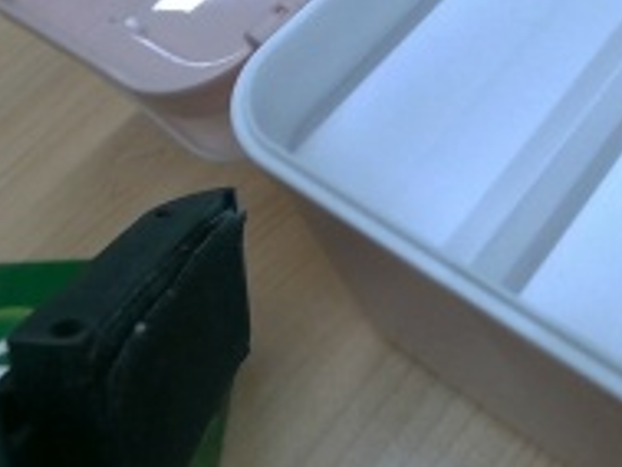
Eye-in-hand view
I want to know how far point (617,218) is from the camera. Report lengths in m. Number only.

0.16

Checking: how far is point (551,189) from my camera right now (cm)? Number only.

17

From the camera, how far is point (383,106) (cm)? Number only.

20

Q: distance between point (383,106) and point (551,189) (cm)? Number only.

5

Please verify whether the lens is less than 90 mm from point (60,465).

Yes.

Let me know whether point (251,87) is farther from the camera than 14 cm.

Yes.

